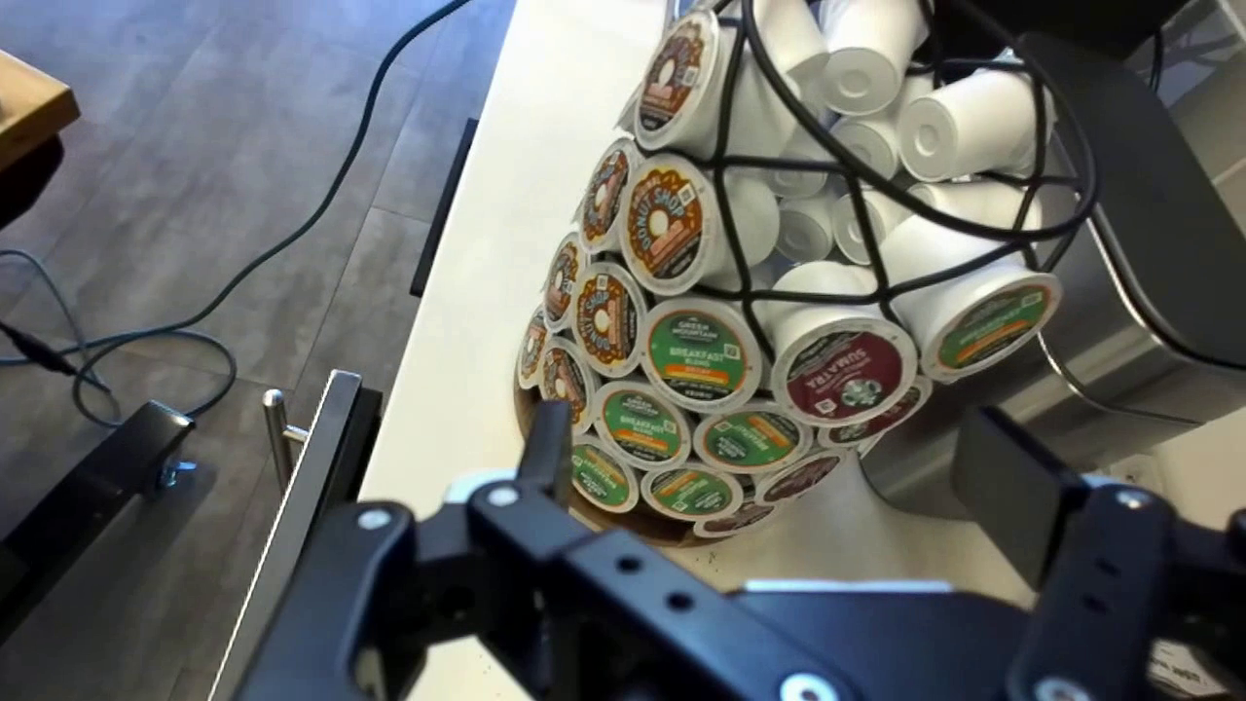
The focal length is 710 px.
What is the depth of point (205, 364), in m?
1.246
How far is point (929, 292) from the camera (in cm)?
23.4
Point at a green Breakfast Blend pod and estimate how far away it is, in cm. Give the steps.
Pixel: (702, 355)
Edge pixels: (643, 355), (760, 355)
Size in the image = 760 − 643 = 117 px
True size ≈ 4.7 cm
Distance = focal length × true size / size in the image = 710 × 4.7 / 117 = 28.5 cm
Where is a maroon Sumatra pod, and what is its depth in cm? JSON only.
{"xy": [846, 379], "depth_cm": 25.1}
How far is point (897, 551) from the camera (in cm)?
47.3
